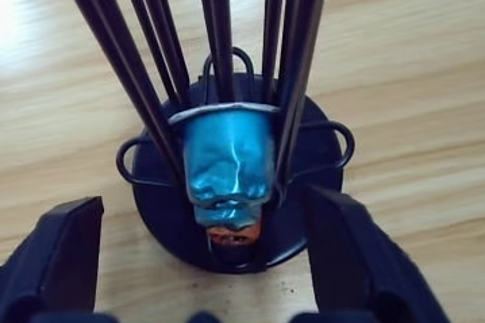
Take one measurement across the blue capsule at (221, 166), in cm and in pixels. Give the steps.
Physical size: about 2.6 cm
Edges: (184, 166), (274, 166)
Size in the image = 274 - 184 = 90 px
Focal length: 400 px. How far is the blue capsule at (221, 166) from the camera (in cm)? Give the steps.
Depth = focal length * physical size / size in the image = 400 * 2.6 / 90 = 11.6 cm
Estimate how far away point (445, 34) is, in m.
0.222
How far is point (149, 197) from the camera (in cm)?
21.2
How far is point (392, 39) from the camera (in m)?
0.225
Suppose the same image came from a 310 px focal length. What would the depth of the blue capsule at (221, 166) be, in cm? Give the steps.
Depth = focal length * physical size / size in the image = 310 * 2.6 / 90 = 9.0 cm
